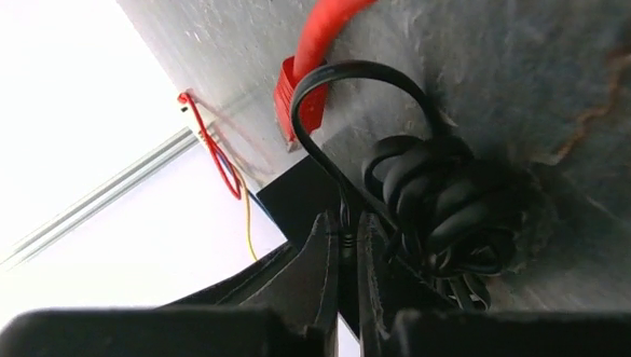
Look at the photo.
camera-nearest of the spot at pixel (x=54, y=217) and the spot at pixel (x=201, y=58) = the spot at pixel (x=201, y=58)
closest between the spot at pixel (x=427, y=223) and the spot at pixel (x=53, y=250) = the spot at pixel (x=427, y=223)
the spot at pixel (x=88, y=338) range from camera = 1.4 inches
